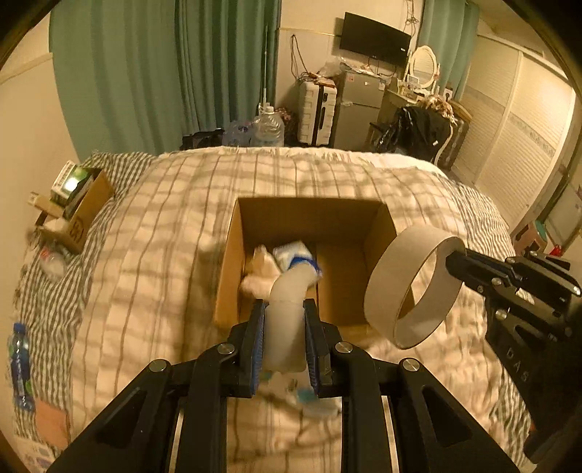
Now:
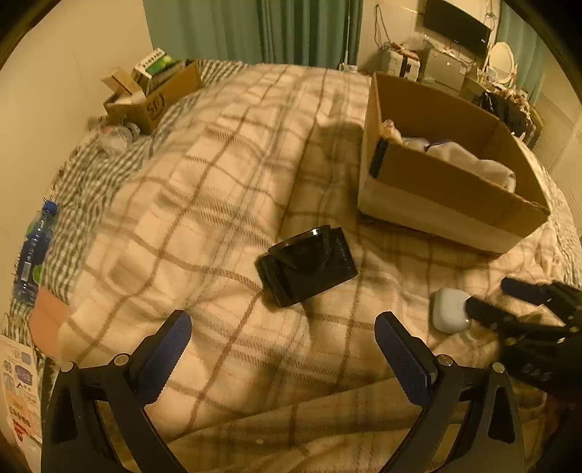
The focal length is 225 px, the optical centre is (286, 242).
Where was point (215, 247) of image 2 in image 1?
hidden
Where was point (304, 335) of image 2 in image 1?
hidden
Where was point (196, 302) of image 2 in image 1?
hidden
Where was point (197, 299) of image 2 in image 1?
hidden
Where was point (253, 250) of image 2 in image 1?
hidden
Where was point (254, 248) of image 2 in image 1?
hidden
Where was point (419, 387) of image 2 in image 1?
on the gripper
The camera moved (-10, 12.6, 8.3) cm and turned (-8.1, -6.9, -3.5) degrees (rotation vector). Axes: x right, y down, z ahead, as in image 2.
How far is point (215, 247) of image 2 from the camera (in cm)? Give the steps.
Same point in image 1: hidden, so can't triangulate
Depth ≈ 18.0 cm
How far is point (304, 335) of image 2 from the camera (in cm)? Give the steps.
Same point in image 1: hidden, so can't triangulate
Depth ≈ 16.6 cm
